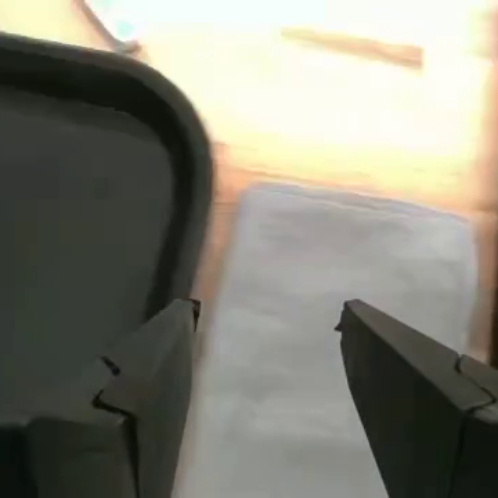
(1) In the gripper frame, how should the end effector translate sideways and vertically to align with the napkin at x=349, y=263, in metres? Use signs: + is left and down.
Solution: [-0.05, 0.03]
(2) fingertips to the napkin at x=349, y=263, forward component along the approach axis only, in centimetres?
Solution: 12
